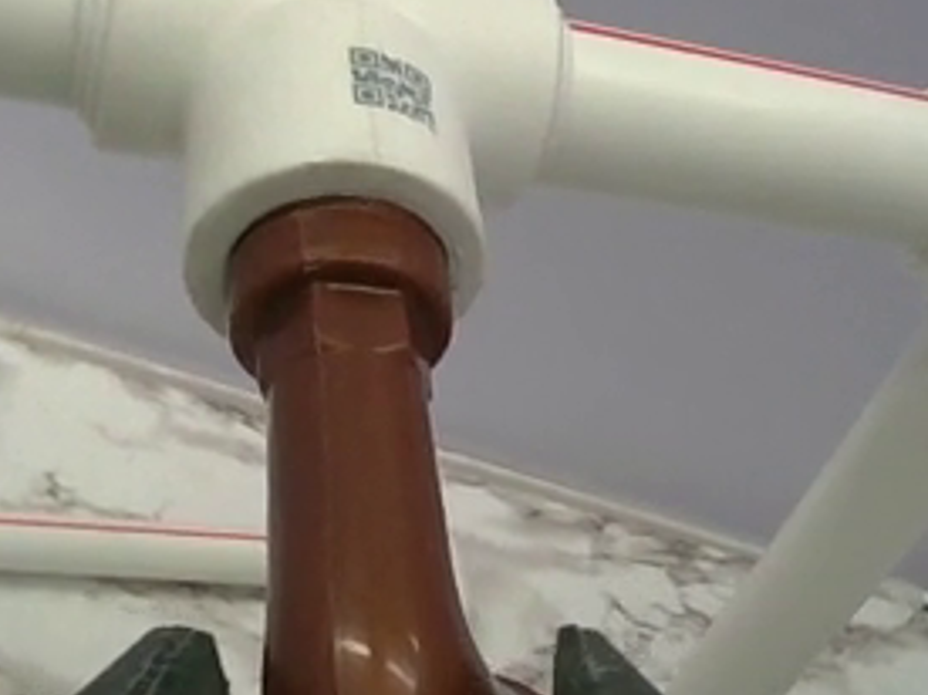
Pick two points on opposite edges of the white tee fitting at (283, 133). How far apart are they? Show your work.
Actual size ≈ 6.1 cm
Edge pixels: (73, 91), (526, 183)
Size in the image = sqrt((526 - 73)^2 + (183 - 91)^2) = 462 px
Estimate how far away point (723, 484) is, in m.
0.69
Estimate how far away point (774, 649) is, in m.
0.31
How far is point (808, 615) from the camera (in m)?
0.30
